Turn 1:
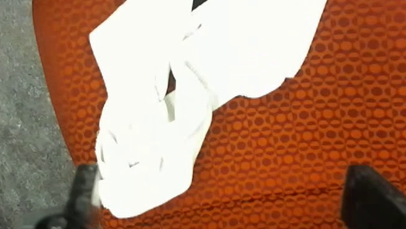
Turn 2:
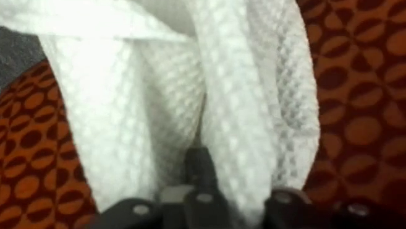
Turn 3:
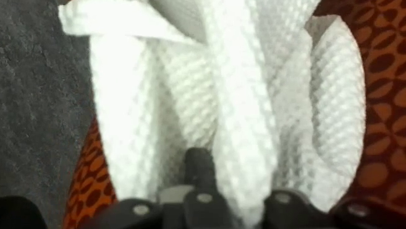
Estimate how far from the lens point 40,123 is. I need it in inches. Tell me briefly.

Estimated at 49.2in.

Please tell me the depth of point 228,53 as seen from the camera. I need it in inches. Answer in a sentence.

That's 5.9in.

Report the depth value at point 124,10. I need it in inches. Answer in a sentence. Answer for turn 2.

I'd estimate 6.2in.

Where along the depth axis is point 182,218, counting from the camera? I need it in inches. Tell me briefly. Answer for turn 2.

Close to 4.9in.

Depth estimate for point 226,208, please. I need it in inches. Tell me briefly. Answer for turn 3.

Depth: 4.9in.

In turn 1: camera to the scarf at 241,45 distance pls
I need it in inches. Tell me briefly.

About 23.0in.

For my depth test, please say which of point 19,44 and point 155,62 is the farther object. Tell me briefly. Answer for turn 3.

Point 19,44, I'd say.

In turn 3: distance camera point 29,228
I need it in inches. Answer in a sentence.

It's about 51.5in away.

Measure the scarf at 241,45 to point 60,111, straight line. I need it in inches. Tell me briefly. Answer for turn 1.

Straight line: 10.2in.

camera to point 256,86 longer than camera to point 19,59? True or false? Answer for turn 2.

false

